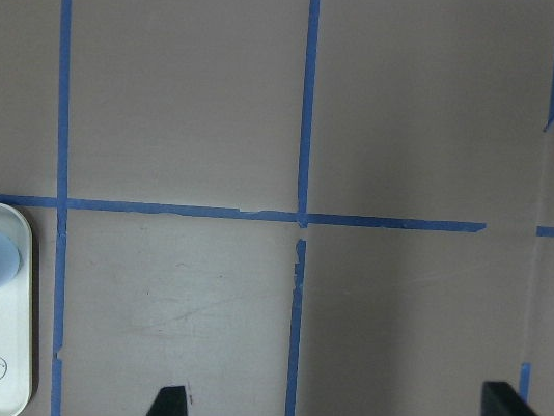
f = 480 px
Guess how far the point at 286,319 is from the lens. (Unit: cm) 49.1 cm
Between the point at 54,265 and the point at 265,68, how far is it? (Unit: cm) 29.0 cm
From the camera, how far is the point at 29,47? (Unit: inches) 19.1 in
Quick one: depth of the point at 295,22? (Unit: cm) 47.7 cm
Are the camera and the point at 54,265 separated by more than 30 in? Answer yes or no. No
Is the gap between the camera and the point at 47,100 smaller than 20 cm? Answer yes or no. No
